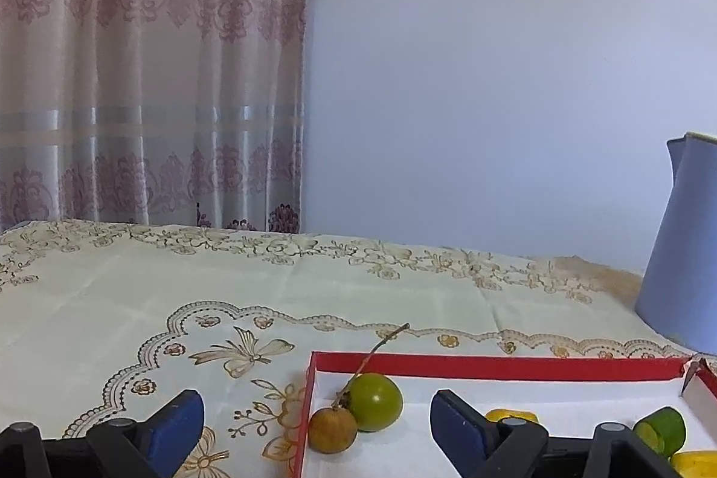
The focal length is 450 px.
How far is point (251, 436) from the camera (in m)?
0.255
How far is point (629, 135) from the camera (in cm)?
86.7
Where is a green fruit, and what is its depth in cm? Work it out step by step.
Pixel: (374, 395)
Edges: (361, 374), (387, 426)
Size in the image = sqrt((387 - 361)^2 + (426 - 374)^2) = 58 px
Physical size ≈ 3.5 cm
Distance = focal length * physical size / size in the image = 450 * 3.5 / 58 = 27.2 cm
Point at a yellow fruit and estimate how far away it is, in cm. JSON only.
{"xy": [333, 428], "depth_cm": 23.3}
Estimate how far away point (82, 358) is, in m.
0.314
